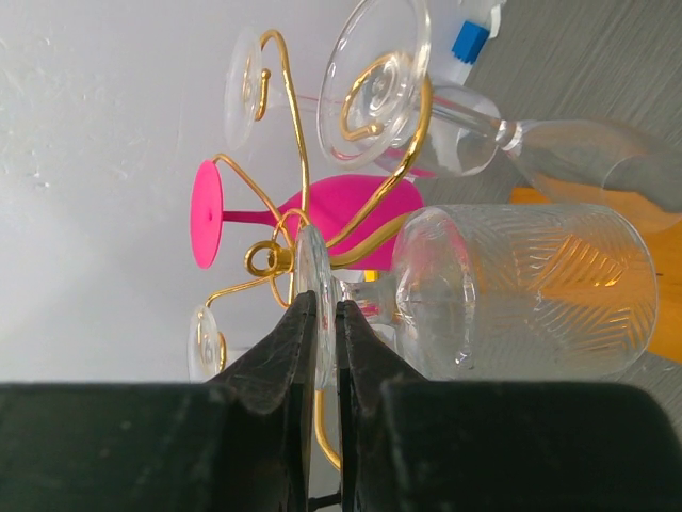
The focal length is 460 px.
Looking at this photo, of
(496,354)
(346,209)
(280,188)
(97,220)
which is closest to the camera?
(496,354)

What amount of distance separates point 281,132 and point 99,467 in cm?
57.0

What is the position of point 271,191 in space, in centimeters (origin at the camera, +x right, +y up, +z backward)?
(-9.4, 8.7, -62.1)

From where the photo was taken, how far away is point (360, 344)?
0.342ft

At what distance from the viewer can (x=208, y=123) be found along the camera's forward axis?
530 mm

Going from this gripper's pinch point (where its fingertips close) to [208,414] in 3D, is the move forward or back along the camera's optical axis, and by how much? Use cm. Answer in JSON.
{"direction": "back", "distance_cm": 11.1}

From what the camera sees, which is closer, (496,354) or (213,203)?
(496,354)

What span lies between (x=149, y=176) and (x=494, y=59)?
435 mm

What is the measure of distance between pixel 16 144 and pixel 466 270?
1.663 feet

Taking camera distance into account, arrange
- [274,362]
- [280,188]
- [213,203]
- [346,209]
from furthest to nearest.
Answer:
[280,188]
[346,209]
[213,203]
[274,362]

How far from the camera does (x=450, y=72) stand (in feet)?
1.994

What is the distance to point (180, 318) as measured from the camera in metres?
0.707

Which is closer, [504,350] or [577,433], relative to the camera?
[577,433]

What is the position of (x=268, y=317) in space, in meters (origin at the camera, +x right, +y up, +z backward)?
(-0.123, -0.103, -0.777)

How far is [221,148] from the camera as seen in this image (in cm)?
55.7

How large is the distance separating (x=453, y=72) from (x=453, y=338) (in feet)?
1.778

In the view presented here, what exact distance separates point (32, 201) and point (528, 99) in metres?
0.565

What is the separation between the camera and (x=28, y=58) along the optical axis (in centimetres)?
42.4

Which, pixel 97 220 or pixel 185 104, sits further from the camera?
pixel 97 220

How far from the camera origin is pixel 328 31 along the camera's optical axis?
1.697ft

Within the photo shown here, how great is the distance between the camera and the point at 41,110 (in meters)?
0.456

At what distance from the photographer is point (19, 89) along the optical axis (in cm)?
43.7

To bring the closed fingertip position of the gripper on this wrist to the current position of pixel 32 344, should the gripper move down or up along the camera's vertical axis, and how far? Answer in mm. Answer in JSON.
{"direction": "down", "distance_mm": 106}

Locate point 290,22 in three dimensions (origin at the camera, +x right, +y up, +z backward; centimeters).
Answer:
(-5.5, 25.2, -49.6)

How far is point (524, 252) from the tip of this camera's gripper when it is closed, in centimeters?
6.9

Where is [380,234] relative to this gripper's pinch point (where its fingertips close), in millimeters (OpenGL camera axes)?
(29, 30, -132)

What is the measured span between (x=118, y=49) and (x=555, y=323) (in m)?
0.472
